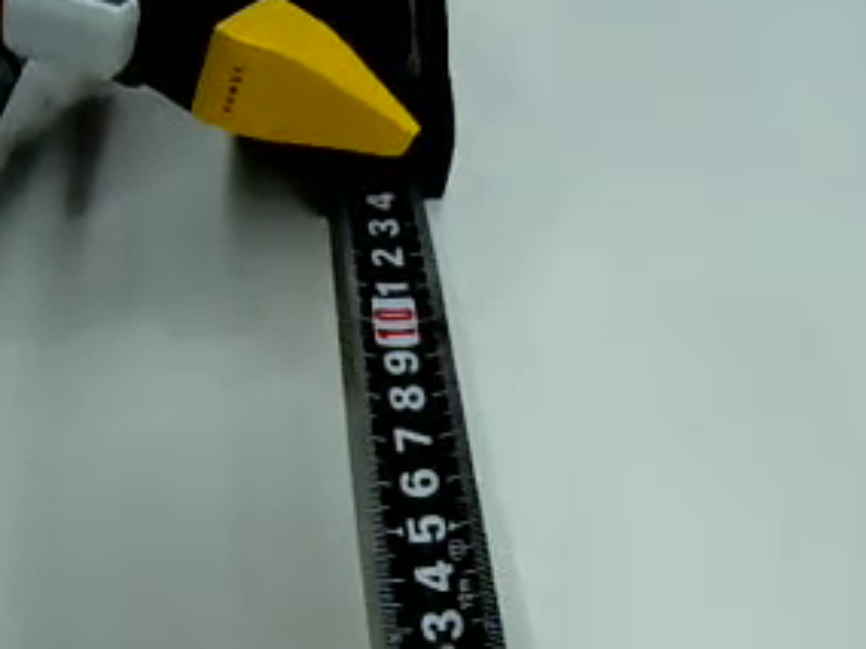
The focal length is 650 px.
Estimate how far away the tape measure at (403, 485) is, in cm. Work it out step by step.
True size ≈ 2.2 cm
Endpoints: (361, 492), (472, 474)
Apparent size = √((472 − 361)² + (492 − 474)²) = 112 px
Depth = focal length × true size ÷ apparent size = 650 × 2.2 ÷ 112 = 12.8 cm
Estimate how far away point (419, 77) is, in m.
0.148
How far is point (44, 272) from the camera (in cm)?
17.6
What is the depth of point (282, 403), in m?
0.156
